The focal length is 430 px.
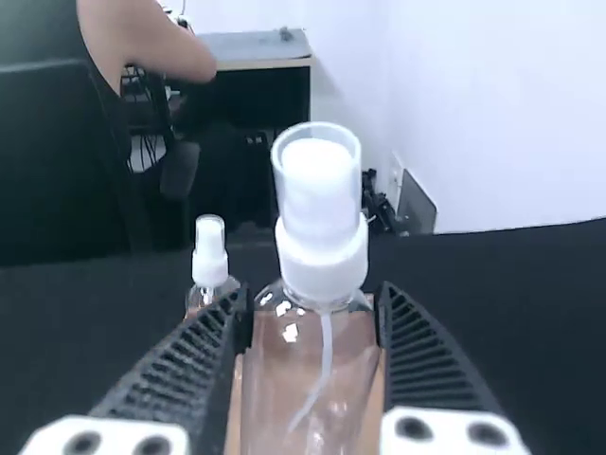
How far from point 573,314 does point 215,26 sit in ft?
4.590

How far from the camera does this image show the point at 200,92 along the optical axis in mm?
1219

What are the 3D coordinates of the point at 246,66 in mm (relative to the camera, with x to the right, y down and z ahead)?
(-150, -452, 1253)

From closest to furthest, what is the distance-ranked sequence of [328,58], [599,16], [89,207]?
1. [599,16]
2. [89,207]
3. [328,58]

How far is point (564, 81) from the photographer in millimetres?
652

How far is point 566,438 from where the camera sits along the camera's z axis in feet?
0.915

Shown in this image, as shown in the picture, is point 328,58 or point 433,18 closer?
point 433,18

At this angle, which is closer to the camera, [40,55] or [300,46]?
[40,55]

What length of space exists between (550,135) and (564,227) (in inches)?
12.18

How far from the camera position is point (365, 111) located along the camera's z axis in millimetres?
1579

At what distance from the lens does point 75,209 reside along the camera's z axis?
715mm

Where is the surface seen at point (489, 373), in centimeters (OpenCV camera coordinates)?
(14.2, 11.2, 32.2)

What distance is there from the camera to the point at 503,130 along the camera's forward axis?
828mm

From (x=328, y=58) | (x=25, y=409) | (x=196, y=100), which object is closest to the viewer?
(x=25, y=409)

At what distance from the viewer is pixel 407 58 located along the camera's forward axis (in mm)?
1256

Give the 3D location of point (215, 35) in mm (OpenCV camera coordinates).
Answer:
(-282, -637, 1472)

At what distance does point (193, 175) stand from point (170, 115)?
30.6 cm

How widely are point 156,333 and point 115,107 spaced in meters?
0.446

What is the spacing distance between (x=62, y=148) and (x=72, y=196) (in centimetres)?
8.8

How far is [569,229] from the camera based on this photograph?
0.454 m

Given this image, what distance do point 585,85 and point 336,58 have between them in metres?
0.989

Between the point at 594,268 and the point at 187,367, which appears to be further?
the point at 594,268

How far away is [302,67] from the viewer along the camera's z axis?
130.5 cm
